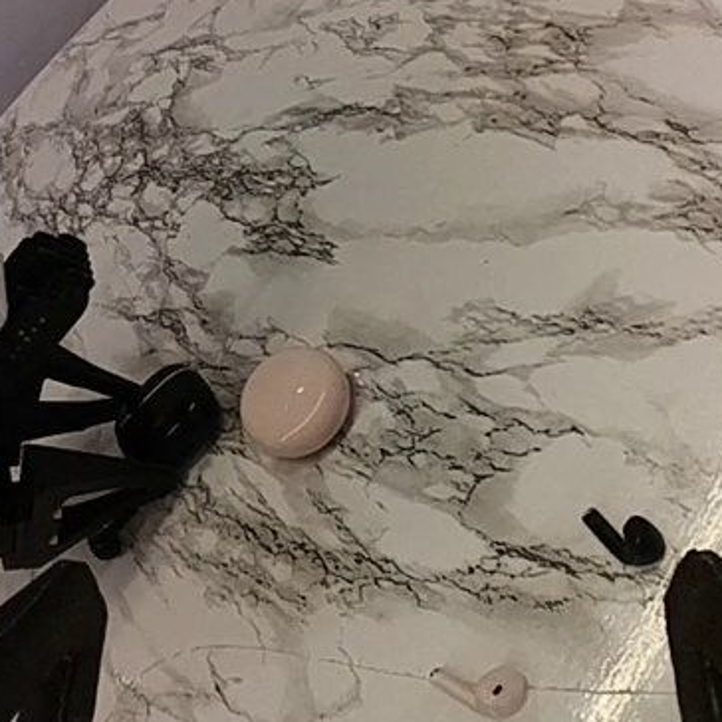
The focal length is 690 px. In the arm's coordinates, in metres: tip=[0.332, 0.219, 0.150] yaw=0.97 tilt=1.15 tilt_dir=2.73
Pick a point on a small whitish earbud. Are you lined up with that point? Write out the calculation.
Small whitish earbud: pixel (498, 693)
Spot straight below the gripper: (547, 658)
Error right in the image ≈ -0.018 m
Error up in the image ≈ -0.010 m
Image right, in the arm's axes = (cos(yaw), sin(yaw)) = (cos(0.97), sin(0.97)) = (0.565, 0.825)
Image up, in the arm's axes = (-sin(yaw), cos(yaw)) = (-0.825, 0.565)
Move = error right × image right + error up × image up = -0.018 × (0.565, 0.825) + (-0.010) × (-0.825, 0.565) = (-0.002, -0.020) m
New position = tip + move = (0.332, 0.219) + (-0.002, -0.020) = (0.330, 0.199) m
Distance to move = √((-0.002)² + (-0.020)²) = 0.02010 m
Lined up (within 0.02 m)? 0.02010 ≥ 0.02, so no
